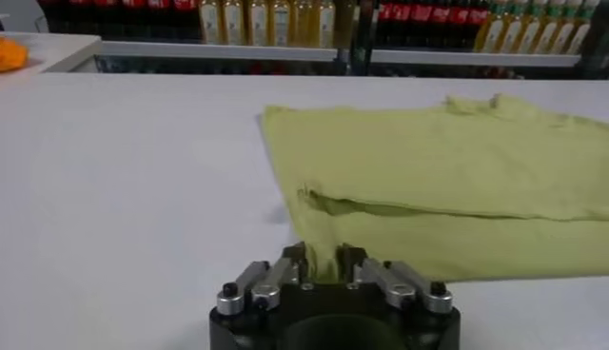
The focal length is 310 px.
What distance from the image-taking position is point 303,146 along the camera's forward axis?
0.368 meters

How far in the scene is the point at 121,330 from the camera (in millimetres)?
184

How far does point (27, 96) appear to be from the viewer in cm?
42.1

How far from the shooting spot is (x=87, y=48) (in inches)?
25.61

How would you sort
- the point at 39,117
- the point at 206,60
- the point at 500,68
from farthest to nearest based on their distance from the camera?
the point at 500,68 > the point at 206,60 > the point at 39,117

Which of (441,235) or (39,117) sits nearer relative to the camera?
(441,235)

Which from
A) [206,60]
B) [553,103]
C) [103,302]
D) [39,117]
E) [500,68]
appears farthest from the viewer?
[500,68]

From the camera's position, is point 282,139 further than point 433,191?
Yes

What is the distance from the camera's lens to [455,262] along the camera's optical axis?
0.785 ft

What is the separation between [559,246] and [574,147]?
0.240 meters

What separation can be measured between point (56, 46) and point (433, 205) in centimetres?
77.3

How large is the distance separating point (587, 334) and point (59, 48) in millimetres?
877

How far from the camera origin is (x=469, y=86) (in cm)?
60.0

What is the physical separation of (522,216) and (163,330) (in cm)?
30.9

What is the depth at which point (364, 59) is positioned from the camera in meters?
0.992

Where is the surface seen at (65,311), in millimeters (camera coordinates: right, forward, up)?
(-147, 190, -80)

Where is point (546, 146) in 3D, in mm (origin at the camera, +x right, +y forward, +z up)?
(326, 418, 44)

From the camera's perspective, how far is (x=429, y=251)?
9.73 inches

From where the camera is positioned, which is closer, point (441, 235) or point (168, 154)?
point (441, 235)

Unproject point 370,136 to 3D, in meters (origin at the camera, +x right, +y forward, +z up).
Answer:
(0.084, 0.402, 0.055)

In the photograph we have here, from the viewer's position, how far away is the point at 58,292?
200mm

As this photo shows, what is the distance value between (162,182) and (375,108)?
0.319m

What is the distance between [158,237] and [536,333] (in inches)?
10.76
